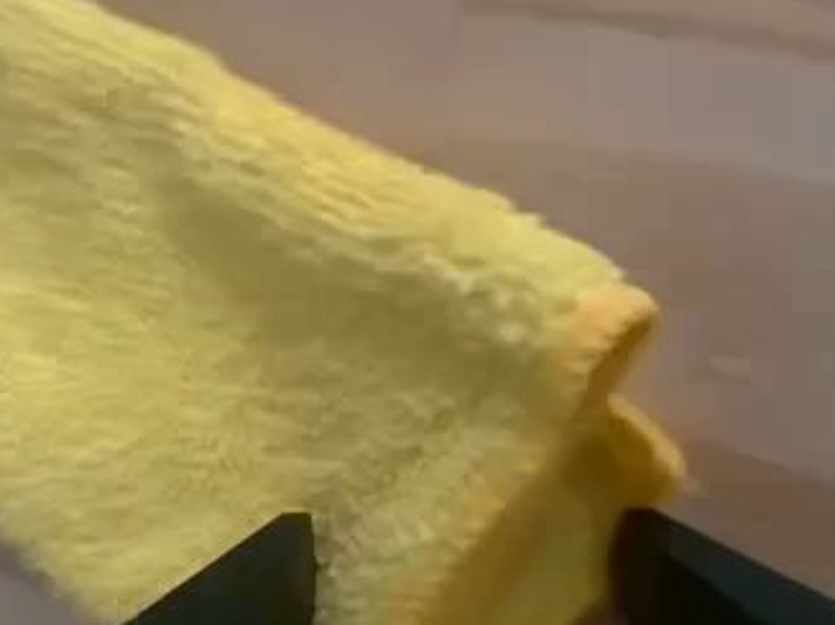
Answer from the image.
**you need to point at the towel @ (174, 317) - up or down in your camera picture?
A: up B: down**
A

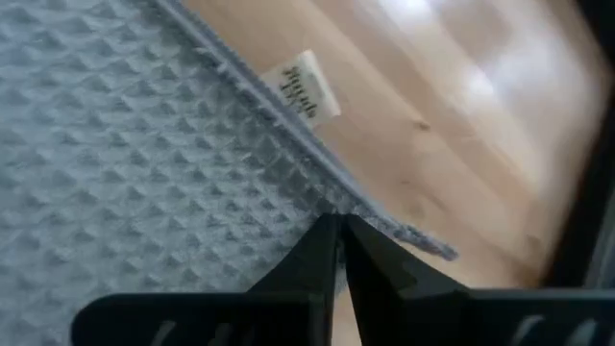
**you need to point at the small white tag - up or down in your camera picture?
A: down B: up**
B

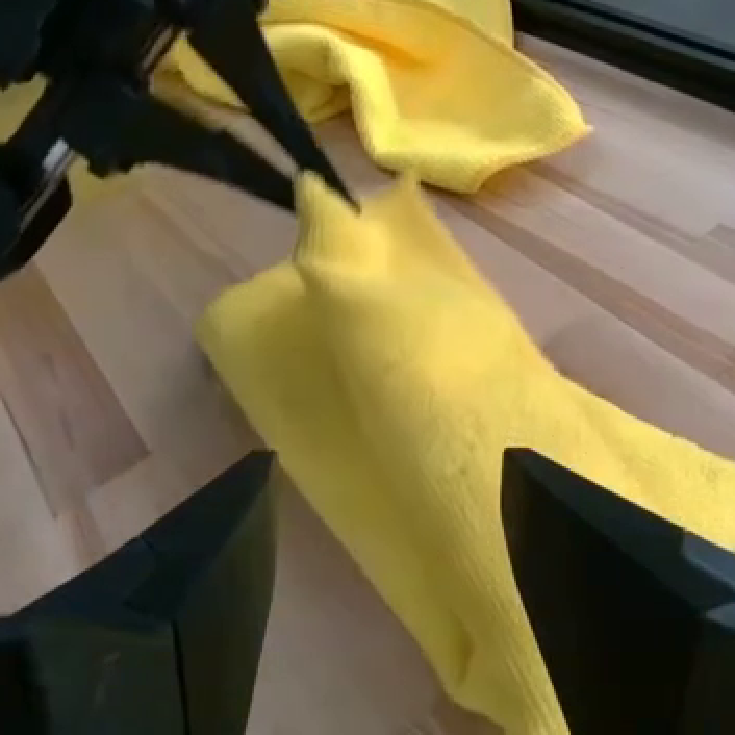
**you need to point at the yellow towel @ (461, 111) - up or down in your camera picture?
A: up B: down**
A

